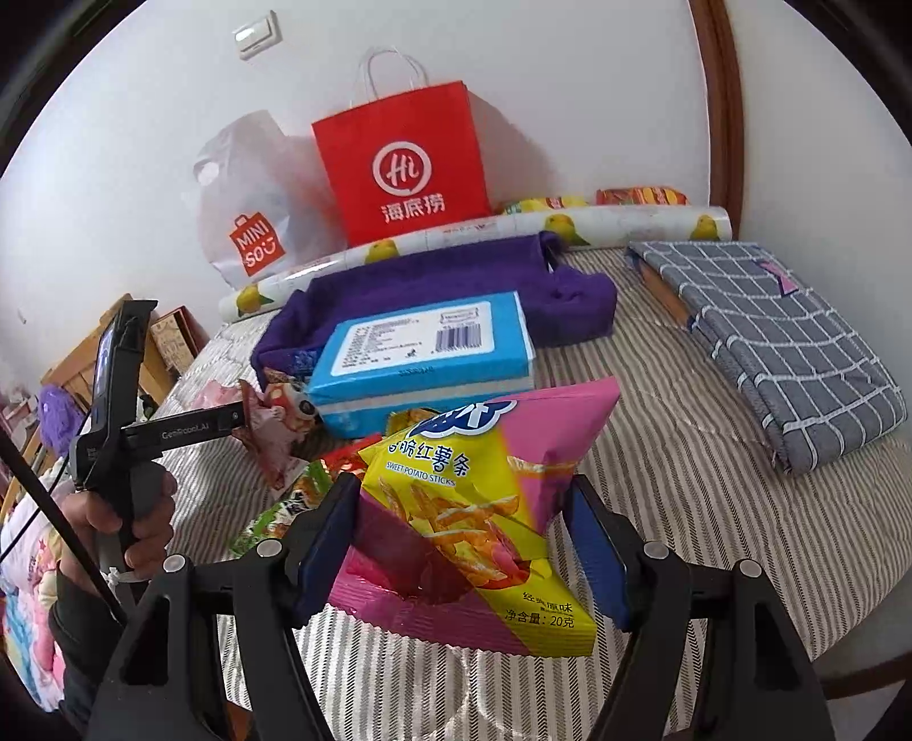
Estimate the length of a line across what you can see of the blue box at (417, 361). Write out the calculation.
Actual span ≈ 15.5 cm
Endpoints: (308, 392), (526, 331)
Apparent span = √((526 - 308)² + (392 - 331)²) = 226 px
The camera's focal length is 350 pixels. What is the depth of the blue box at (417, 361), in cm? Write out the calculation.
Distance from the camera = focal length × actual span / apparent span = 350 × 15.5 / 226 = 24.0 cm
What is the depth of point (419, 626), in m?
0.093
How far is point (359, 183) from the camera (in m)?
0.440
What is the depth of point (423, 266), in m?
0.456
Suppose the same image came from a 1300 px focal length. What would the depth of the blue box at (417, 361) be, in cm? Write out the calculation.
Distance from the camera = focal length × actual span / apparent span = 1300 × 15.5 / 226 = 89.2 cm
